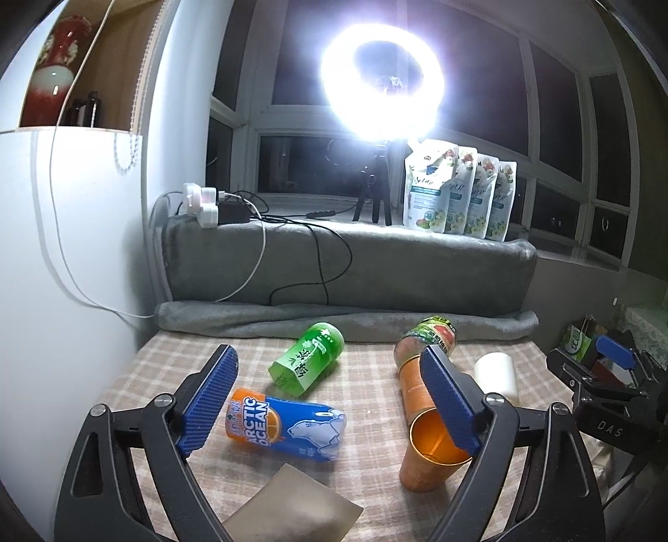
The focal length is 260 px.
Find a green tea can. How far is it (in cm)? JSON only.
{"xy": [307, 365], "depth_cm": 33.0}
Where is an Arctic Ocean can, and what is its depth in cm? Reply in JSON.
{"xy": [288, 425], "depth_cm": 22.4}
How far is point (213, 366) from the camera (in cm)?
9.2
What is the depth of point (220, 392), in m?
0.092
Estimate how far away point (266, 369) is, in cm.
37.9
